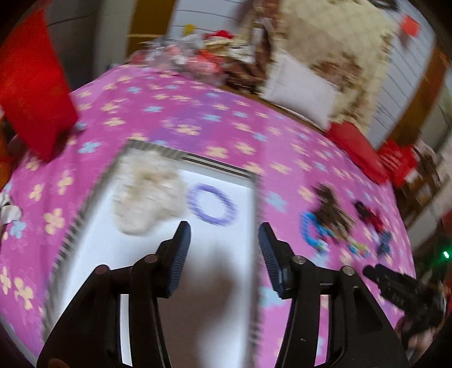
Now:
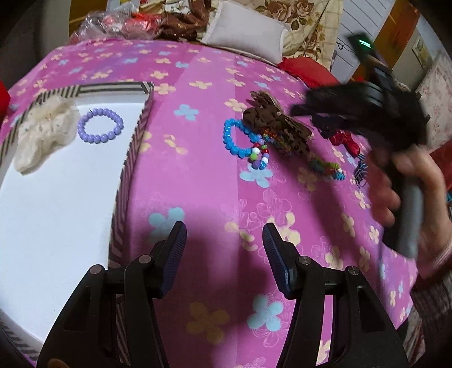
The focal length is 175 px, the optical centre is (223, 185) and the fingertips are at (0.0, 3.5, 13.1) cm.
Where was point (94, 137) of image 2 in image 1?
[208, 217]
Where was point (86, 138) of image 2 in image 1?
[199, 215]
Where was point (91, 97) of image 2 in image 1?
[195, 167]
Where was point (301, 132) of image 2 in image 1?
[348, 222]
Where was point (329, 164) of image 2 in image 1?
[360, 246]
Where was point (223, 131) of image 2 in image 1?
[301, 223]
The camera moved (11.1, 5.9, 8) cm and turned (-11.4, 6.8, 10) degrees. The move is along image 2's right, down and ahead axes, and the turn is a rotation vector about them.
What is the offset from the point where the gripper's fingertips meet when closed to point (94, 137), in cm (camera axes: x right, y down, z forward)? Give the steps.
Same point in image 1: (208, 217)
Lens distortion: too large to triangulate
Depth ≈ 15.7 cm
Right of the camera ≈ -15.0 cm
Down from the camera ≈ -5.6 cm
From the fingertips = (right, down, depth) - fingertips = (-15.0, -5.6, 15.7) - (0.0, 3.5, 13.1) = (-15.0, -9.1, 2.6) cm
Between the fingers? no
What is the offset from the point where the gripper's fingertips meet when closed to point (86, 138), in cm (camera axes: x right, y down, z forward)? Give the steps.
Same point in image 1: (199, 215)
Lens distortion: too large to triangulate
Depth ≈ 15.5 cm
Right of the camera ≈ -16.3 cm
Down from the camera ≈ -5.6 cm
From the fingertips = (right, down, depth) - fingertips = (-16.3, -5.6, 15.5) - (0.0, 3.5, 13.1) = (-16.3, -9.1, 2.4) cm
Between the fingers? no
